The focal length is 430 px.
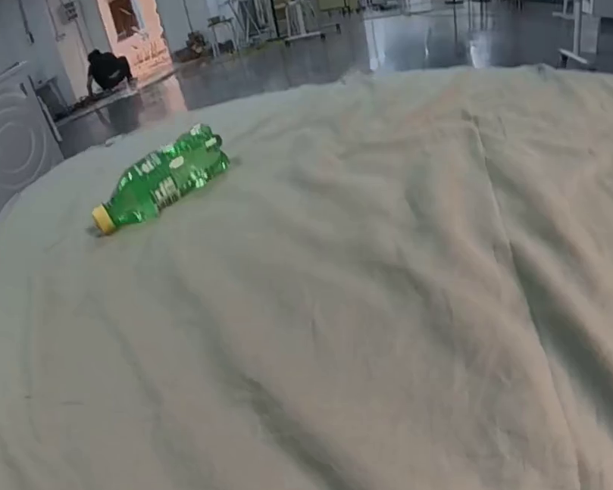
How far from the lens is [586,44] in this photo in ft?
8.772

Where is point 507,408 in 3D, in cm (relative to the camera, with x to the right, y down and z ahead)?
(8.6, 6.9, 16.2)

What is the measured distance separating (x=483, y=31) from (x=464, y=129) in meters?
4.188

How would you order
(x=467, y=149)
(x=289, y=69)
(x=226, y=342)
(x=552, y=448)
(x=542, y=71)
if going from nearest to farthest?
(x=552, y=448) → (x=226, y=342) → (x=467, y=149) → (x=542, y=71) → (x=289, y=69)

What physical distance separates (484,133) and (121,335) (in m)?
0.373

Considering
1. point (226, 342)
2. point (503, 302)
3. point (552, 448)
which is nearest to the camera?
point (552, 448)

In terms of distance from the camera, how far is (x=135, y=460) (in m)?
0.201

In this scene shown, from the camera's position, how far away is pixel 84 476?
0.202 meters

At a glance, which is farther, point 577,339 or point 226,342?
point 226,342

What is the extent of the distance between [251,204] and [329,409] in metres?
0.240

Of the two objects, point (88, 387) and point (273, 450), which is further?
point (88, 387)

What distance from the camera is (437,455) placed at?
15.5 cm

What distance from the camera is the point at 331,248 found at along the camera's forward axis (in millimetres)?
299

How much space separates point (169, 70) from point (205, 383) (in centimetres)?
660.1

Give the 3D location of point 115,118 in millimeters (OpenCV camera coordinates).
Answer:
(-2137, -1473, 4554)

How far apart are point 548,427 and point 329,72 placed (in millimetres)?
3450

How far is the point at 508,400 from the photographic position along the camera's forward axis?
16.5cm

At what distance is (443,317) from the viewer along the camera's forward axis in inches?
8.55

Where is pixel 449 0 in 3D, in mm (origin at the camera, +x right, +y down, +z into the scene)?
(1752, -3704, 5616)

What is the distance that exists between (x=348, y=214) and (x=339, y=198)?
32 mm

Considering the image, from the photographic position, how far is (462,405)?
17.1 centimetres

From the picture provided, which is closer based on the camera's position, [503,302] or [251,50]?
[503,302]

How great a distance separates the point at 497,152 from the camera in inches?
14.58
